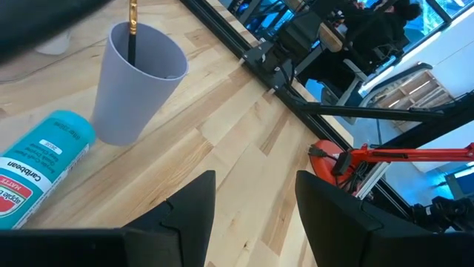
1. If the upright blue-purple cup must end up exactly halfway across the photo, which way does it travel, left or right?
right
2. A card covers exactly one half of the image, right or left. Which half must it be if the upright blue-purple cup is hidden?
left
